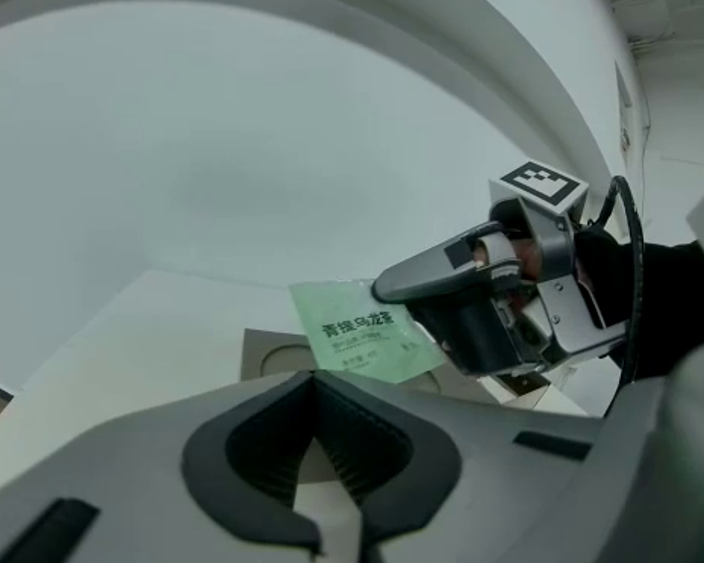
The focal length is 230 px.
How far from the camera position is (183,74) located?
246mm

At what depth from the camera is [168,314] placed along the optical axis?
261 mm

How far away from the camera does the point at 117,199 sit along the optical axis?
0.917 ft

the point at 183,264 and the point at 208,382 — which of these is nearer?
the point at 208,382

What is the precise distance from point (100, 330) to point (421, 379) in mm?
369

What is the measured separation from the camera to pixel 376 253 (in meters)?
0.529

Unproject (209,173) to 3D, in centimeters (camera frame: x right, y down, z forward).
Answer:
(-25.7, -19.9, 33.9)

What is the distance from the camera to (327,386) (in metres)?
0.096

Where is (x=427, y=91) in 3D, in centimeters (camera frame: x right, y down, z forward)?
(19.5, -43.3, 43.0)

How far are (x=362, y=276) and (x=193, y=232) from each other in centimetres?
37.9

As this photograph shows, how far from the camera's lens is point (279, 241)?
0.436 meters

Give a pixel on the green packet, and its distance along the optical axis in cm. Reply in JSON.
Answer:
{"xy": [364, 333], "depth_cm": 14.7}

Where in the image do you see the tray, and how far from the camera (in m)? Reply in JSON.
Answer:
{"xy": [273, 357], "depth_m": 0.183}

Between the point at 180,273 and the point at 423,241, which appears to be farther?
the point at 423,241

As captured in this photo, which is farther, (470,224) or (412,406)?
(470,224)

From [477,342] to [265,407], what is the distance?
0.154 metres

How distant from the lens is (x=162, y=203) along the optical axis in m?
0.322

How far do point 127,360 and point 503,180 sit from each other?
389 millimetres

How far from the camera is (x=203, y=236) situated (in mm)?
376
